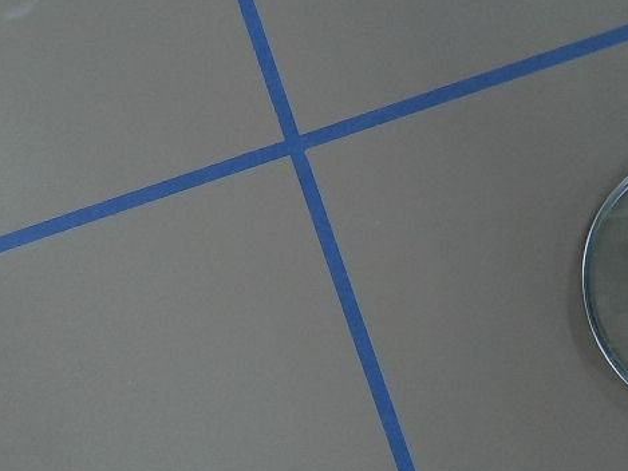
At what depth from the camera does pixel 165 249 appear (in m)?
0.391

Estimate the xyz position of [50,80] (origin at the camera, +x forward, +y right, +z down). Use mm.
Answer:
(397, -170, -100)

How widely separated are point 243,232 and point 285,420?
0.121 metres

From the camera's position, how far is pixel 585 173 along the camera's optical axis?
0.398 metres

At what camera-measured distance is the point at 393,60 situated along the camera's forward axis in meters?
0.400

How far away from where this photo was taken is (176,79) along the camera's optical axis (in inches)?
15.65

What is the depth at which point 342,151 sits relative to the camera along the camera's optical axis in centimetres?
39.6

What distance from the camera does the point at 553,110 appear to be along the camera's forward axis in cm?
39.9

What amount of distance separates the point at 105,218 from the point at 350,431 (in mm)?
204

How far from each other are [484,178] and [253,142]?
148mm

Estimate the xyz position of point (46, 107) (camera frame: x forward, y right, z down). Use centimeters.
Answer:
(39.6, -17.2, -8.2)

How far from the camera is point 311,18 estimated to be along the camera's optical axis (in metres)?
0.401

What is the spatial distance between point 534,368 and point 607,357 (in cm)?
4.2

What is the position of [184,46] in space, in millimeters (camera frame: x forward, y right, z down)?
(399, -84, -122)

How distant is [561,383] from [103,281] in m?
0.293

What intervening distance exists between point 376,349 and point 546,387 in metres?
0.108

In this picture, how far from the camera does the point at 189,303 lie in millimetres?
390

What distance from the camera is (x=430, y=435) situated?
1.270 feet
